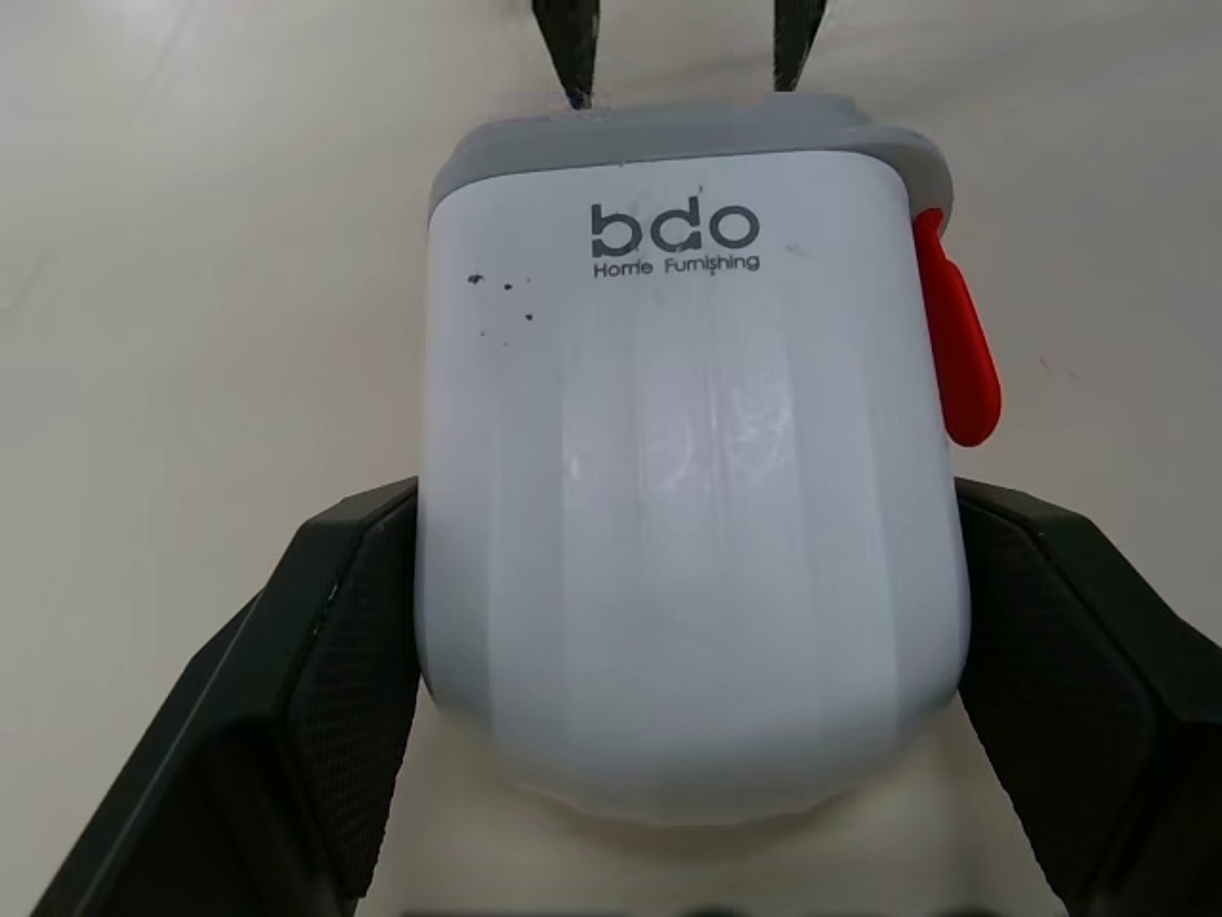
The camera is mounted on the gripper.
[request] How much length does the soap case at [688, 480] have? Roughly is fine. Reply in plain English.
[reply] That's around 8 cm.
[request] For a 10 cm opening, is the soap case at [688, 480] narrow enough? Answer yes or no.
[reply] Yes.
